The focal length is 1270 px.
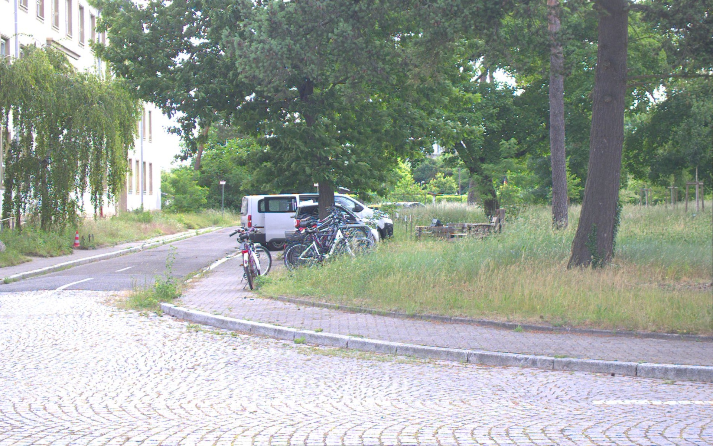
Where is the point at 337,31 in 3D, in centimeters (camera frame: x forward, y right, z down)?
(1810, -24, -264)

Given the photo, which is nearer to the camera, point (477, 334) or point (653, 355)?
point (653, 355)

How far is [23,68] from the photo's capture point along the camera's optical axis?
42659mm

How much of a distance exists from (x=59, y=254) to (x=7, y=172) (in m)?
10.3

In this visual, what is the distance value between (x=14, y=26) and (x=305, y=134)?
18.3m

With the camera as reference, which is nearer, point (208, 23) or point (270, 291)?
point (270, 291)

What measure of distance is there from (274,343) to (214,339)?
812 millimetres

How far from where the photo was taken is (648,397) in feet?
32.7

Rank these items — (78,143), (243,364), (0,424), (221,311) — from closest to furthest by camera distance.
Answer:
(0,424)
(243,364)
(221,311)
(78,143)

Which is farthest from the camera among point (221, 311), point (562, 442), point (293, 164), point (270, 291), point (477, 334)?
point (293, 164)

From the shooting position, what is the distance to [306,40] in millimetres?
16730

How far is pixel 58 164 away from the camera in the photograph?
44.3 m

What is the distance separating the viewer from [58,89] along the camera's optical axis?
43.0 m

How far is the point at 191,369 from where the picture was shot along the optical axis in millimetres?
11881

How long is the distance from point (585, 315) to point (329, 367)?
12.4ft

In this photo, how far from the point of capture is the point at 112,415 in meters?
8.99

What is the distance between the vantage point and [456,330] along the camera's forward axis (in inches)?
576

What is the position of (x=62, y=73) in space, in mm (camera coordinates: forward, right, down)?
(43478, -9968, -4930)

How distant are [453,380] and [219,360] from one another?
254 centimetres

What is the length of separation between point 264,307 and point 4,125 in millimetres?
29571

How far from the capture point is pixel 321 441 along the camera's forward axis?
793 cm

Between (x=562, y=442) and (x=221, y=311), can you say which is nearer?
(x=562, y=442)

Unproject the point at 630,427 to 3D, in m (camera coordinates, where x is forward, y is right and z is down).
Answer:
(8.30, 1.80, 1.35)
